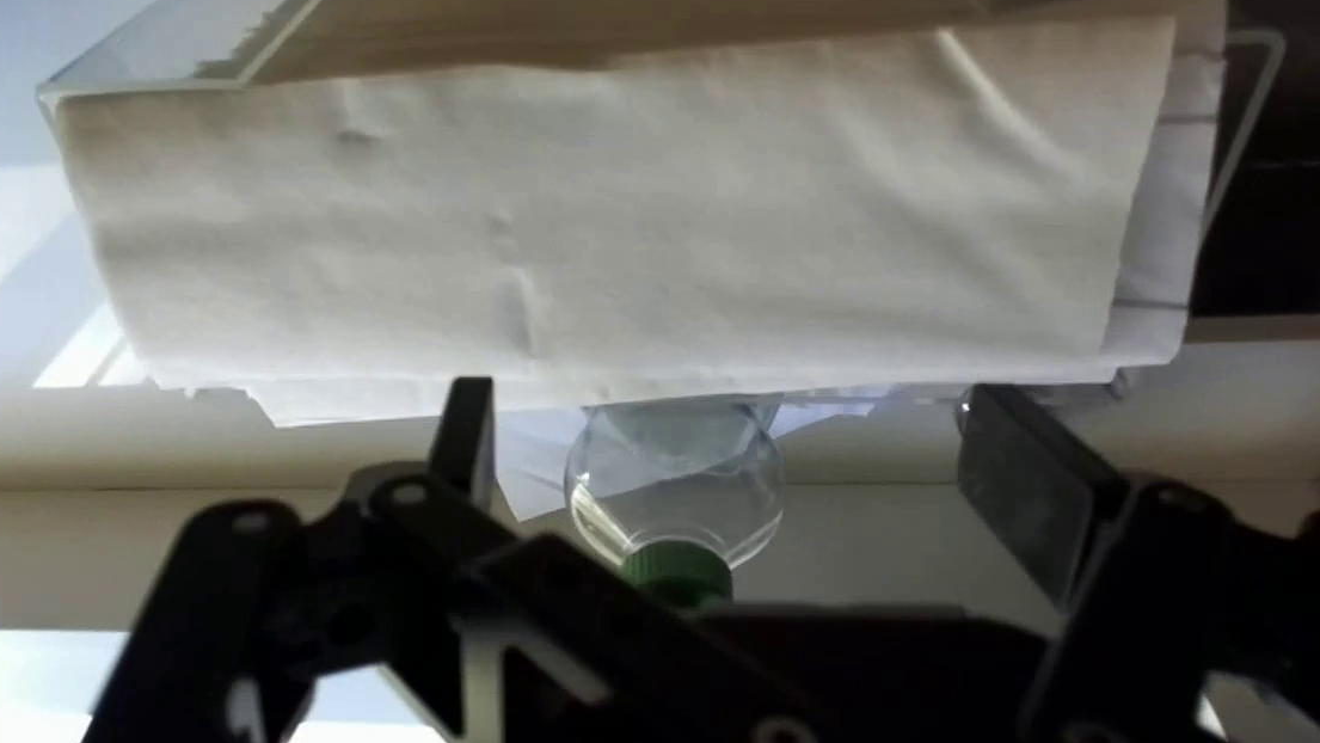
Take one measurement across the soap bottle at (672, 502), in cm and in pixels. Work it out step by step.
True size ≈ 6.3 cm
Endpoints: (565, 502), (781, 502)
Size in the image = 781 − 565 = 216 px
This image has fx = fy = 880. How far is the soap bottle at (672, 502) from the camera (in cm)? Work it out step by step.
Distance from the camera = focal length × true size / size in the image = 880 × 6.3 / 216 = 25.7 cm
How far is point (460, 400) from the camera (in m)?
0.144
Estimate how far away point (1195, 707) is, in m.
0.073
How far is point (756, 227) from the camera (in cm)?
19.0
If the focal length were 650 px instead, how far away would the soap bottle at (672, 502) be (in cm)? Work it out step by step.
Distance from the camera = focal length × true size / size in the image = 650 × 6.3 / 216 = 19.0 cm
